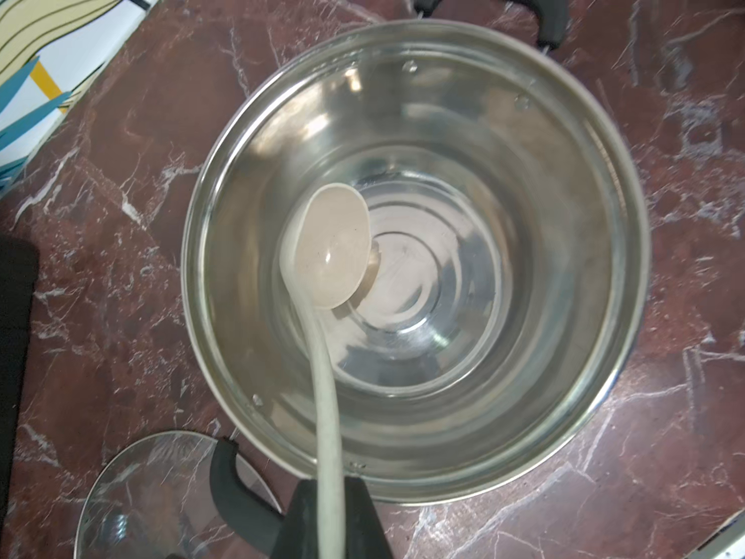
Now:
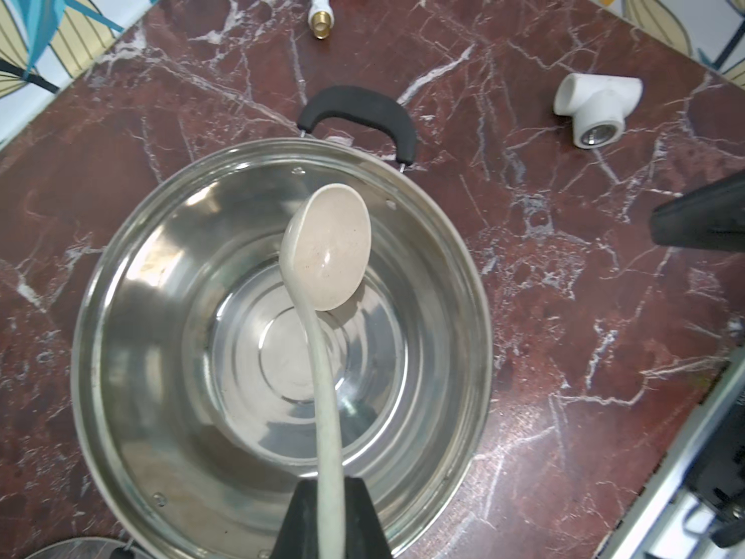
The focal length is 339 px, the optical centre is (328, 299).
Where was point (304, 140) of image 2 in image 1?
[425, 22]
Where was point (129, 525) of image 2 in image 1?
[235, 419]
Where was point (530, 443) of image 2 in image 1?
[650, 399]
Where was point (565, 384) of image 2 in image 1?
[708, 338]
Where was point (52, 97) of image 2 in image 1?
[145, 13]
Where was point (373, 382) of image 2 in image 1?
[466, 317]
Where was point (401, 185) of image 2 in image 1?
[543, 72]
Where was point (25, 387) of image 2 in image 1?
[132, 297]
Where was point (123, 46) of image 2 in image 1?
out of view
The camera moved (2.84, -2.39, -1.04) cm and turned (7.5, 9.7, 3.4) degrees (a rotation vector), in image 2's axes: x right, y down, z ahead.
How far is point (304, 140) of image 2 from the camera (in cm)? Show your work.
In image 1: (425, 22)
Lens distortion: small, but non-square pixels can throw off triangulation
Depth by eye ~ 23.1 cm
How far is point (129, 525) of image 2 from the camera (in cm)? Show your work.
In image 1: (235, 419)
Lens distortion: small, but non-square pixels can throw off triangulation
Depth by eye ~ 19.0 cm
